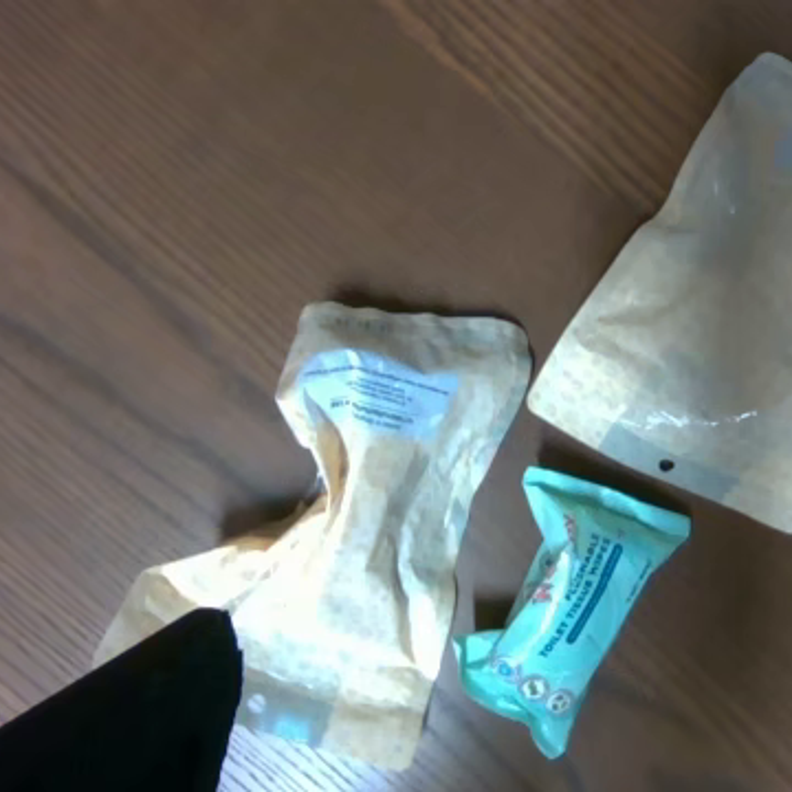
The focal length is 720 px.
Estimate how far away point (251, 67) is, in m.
0.37
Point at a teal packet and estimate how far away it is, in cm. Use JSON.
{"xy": [529, 661], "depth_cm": 32.4}
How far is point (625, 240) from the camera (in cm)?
37.1
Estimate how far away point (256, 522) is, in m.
0.37
